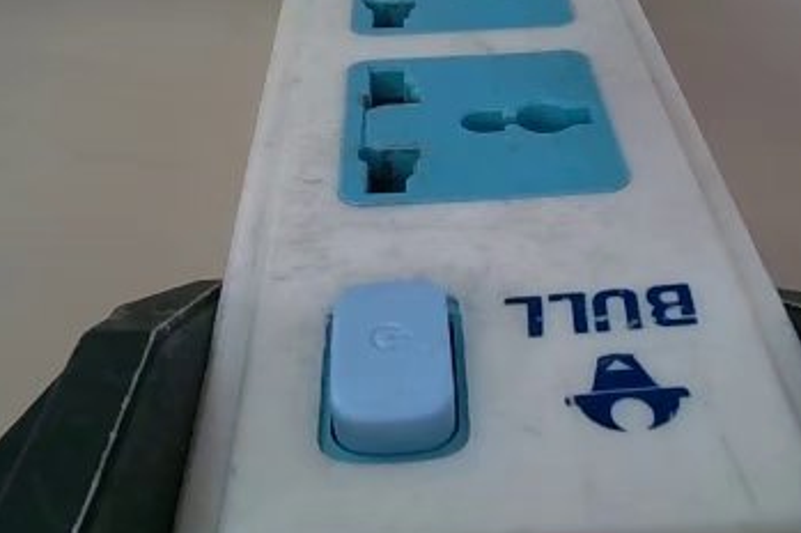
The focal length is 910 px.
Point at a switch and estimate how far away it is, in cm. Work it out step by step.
Location: (393, 377)
Endpoints: (330, 374), (453, 364)
Apparent size = √((453 - 330)² + (374 - 364)²) = 123 px
Real size ≈ 1.0 cm
Depth = focal length × real size / apparent size = 910 × 1.0 / 123 = 7.4 cm
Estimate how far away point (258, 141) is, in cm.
11.0
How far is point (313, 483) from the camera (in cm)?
7.0
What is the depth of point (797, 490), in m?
0.07
